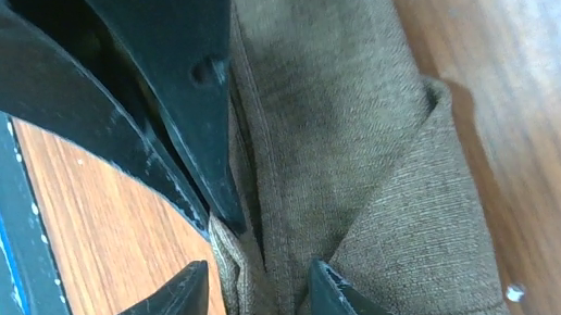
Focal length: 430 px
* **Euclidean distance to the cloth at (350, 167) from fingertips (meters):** 0.050
